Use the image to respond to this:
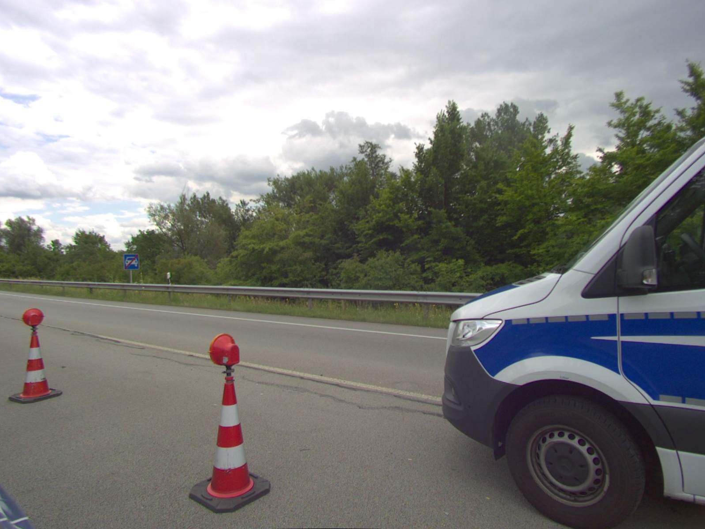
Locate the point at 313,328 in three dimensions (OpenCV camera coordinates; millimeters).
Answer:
(-919, 1477, 10383)

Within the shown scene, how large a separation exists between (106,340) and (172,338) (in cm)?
135

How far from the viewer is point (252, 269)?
22162 millimetres

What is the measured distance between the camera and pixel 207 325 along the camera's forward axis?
444 inches

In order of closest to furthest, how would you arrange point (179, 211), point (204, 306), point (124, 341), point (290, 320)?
1. point (124, 341)
2. point (290, 320)
3. point (204, 306)
4. point (179, 211)

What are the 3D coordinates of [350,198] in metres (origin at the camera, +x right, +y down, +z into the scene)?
(-0.12, -3.12, 21.27)

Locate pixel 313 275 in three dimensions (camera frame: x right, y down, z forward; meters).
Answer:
(-1.92, 0.51, 21.10)

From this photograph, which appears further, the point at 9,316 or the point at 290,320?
the point at 9,316

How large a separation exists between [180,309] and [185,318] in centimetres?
308

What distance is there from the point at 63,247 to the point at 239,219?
2827 centimetres

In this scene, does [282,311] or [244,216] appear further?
[244,216]

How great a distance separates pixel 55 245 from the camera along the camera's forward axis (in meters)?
69.8

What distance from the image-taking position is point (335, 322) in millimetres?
11613

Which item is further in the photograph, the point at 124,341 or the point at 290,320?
the point at 290,320

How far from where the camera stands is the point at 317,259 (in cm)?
2329

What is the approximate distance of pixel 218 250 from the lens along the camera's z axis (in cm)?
5400

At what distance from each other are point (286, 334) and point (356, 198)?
12.9m

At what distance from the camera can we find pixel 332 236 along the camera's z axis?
22827 millimetres

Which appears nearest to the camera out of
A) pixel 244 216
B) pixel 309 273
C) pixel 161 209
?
pixel 309 273

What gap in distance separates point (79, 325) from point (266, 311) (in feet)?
17.3

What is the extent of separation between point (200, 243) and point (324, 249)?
32.5 metres

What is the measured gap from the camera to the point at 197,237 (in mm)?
49299

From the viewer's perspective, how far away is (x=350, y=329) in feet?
34.3
